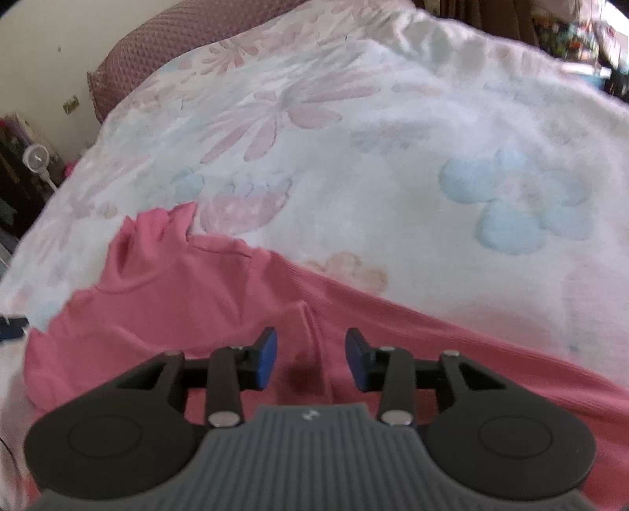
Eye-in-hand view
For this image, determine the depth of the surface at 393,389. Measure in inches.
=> 2.7 in
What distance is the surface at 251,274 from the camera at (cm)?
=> 22.9 cm
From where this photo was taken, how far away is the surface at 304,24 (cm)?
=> 84.3 cm
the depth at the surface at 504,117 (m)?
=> 0.272 m
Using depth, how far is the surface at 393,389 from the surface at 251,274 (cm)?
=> 17.5 cm
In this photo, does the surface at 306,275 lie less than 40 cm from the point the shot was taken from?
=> yep
